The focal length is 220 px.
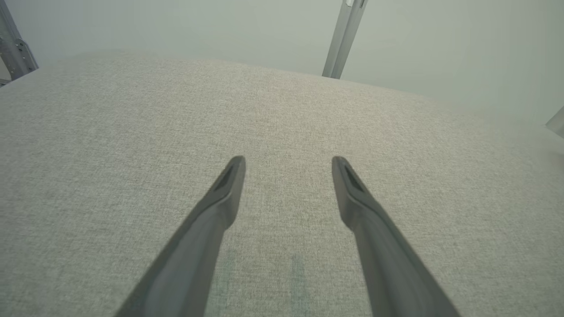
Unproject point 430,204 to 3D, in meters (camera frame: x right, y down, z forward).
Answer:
(0.142, 0.044, 0.202)

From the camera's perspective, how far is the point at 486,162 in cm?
26.8

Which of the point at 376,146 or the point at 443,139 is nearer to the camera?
the point at 376,146

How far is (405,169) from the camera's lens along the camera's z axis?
230 millimetres

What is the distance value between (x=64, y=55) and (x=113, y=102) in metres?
0.730

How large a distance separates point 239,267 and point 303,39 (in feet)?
2.180

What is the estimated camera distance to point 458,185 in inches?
8.88

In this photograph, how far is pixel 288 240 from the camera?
0.160 m

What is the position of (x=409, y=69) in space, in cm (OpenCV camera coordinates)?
(43.7, -30.3, 70.4)

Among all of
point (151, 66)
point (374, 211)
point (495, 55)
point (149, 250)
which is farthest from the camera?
point (495, 55)

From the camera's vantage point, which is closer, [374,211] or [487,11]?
[374,211]

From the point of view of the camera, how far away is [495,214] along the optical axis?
0.208 meters

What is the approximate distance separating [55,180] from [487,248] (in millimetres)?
365

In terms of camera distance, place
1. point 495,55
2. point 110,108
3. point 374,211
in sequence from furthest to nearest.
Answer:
point 495,55 → point 110,108 → point 374,211

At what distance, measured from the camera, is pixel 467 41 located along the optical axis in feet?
2.084

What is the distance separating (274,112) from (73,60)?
34.6 cm

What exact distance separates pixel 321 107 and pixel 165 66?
0.252 m

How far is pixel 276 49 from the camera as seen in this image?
0.657 metres

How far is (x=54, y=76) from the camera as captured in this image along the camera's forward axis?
275mm

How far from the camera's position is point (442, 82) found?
73.0 cm

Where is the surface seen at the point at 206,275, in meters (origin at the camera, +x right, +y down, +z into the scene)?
(-0.024, 0.038, 0.069)

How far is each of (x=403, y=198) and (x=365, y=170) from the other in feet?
0.141
